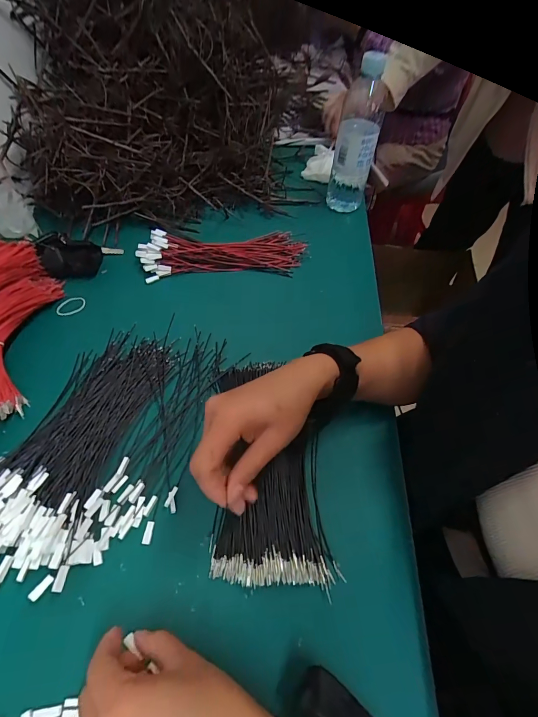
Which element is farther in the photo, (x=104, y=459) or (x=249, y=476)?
(x=104, y=459)

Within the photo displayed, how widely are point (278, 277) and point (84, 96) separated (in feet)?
1.325

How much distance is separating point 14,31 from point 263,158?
419 mm

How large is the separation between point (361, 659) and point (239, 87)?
84.5 centimetres

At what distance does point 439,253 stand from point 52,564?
1.444m

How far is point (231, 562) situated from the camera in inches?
12.76

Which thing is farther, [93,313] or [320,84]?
[320,84]

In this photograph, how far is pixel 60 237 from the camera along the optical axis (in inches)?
22.17

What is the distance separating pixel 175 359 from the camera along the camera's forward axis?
1.507 ft

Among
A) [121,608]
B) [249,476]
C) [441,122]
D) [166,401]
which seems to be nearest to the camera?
[249,476]

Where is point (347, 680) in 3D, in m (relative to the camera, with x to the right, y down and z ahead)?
(0.064, 0.263, 0.292)

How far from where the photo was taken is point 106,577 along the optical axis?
1.053 ft

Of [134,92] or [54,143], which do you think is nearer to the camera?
[54,143]

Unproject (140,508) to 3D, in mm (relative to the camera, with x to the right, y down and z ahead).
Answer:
(-126, 147, 350)

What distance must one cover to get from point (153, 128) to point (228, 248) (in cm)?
24.5

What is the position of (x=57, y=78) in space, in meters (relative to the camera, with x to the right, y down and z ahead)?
(-0.362, -0.480, 0.613)

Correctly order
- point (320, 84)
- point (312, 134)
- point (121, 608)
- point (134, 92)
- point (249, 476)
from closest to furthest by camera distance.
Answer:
point (249, 476)
point (121, 608)
point (134, 92)
point (312, 134)
point (320, 84)

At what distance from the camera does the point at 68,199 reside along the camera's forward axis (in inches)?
22.94

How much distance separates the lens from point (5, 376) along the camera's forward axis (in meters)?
0.419

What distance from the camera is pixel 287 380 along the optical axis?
0.310 metres

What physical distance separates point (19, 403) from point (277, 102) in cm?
81.3

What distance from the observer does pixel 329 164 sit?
0.767m

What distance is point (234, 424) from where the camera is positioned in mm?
271
